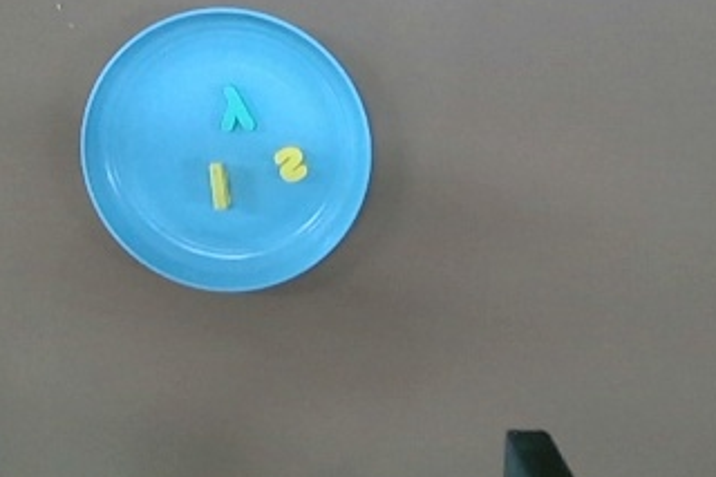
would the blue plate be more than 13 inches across Nope
